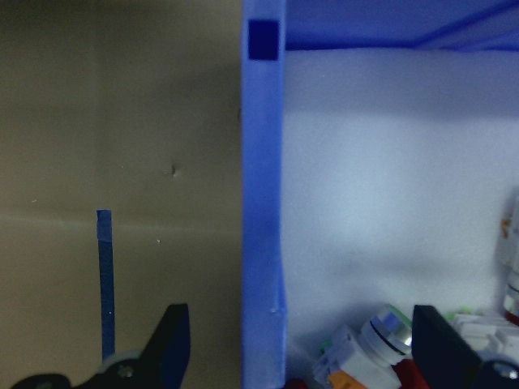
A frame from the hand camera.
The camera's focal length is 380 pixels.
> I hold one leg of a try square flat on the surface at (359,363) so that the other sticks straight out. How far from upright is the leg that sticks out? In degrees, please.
3
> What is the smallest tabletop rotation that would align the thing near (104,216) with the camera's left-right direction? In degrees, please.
87
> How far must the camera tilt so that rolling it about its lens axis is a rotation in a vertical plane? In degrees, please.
78
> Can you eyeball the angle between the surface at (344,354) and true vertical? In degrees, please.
7
